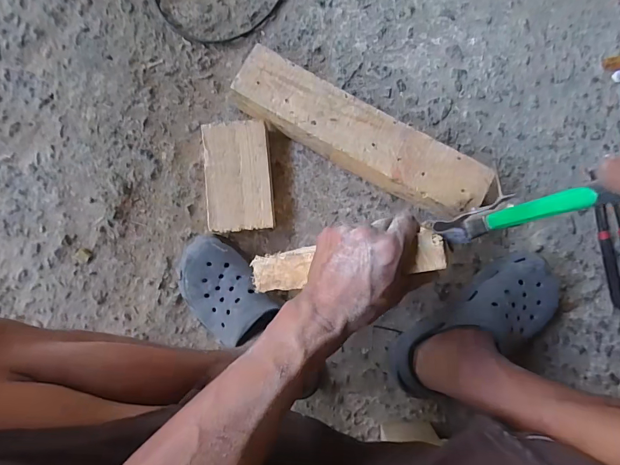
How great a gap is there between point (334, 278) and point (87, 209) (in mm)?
485

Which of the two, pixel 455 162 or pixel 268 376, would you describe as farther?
pixel 455 162

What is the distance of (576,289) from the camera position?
2.073 feet

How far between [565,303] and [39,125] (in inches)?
36.34

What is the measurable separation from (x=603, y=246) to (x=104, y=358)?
0.73 m

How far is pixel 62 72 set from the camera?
2.042 ft

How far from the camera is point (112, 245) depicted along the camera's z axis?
616mm

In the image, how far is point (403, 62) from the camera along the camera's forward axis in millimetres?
644

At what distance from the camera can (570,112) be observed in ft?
2.11

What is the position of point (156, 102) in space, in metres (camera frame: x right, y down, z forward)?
(-0.257, -0.217, 0.623)

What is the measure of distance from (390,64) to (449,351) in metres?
0.46

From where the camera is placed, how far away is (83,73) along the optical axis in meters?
0.62

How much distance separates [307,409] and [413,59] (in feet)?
2.00

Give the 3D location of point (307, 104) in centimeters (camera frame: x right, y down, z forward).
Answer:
(-0.4, -18.5, 54.7)

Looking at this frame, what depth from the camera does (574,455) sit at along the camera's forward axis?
1.315 ft

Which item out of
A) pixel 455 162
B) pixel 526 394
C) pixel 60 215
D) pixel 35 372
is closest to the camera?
pixel 35 372

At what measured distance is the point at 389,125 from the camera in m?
0.54

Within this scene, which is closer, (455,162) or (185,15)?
(455,162)

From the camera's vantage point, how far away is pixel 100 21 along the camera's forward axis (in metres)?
0.63

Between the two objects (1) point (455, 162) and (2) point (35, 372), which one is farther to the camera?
(1) point (455, 162)

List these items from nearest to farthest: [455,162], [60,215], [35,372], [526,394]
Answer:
[35,372] < [526,394] < [455,162] < [60,215]

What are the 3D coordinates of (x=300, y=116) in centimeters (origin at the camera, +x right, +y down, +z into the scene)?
(-1.4, -16.7, 54.7)

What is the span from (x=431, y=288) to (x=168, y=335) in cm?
43.8
